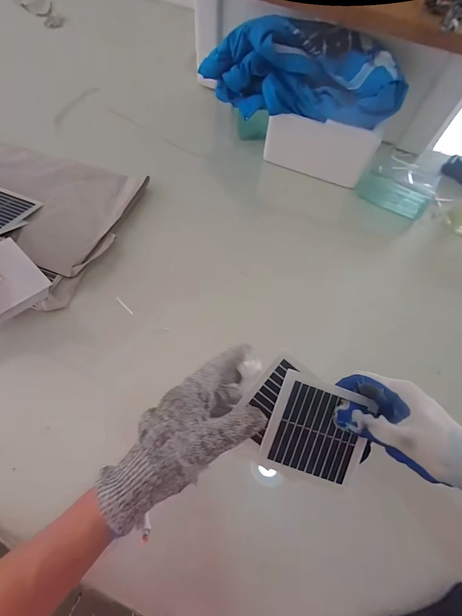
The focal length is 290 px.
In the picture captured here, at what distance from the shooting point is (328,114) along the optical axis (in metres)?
0.486

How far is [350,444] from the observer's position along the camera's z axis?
273 millimetres

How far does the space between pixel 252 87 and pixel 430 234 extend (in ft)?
1.404

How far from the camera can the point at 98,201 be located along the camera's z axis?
51.7 cm

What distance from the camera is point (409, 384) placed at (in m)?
0.259

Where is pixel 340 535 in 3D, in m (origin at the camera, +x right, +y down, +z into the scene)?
(0.150, 0.310, 0.388)

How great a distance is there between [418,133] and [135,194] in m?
0.580

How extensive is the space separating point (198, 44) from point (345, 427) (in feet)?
2.569

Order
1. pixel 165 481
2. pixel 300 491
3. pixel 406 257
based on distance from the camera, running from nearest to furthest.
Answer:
pixel 165 481
pixel 300 491
pixel 406 257

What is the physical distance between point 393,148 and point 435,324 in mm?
397

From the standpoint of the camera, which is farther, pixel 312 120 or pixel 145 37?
pixel 145 37

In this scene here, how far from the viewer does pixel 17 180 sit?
20.71 inches

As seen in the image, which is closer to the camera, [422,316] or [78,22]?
[422,316]

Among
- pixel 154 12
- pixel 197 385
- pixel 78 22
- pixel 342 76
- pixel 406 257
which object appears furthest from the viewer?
pixel 154 12

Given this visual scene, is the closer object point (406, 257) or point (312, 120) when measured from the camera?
point (312, 120)

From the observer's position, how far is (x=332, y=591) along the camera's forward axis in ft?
1.208

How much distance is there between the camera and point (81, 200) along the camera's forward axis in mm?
516

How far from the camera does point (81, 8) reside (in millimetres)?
1056

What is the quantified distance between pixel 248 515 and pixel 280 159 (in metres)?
0.632

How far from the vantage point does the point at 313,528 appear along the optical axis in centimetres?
40.9

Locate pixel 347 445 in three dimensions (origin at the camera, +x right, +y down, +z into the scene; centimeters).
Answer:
(11.2, 13.2, 27.3)

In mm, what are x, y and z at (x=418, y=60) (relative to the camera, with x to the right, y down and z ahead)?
(341, -451, 518)

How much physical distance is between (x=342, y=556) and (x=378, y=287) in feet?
1.449
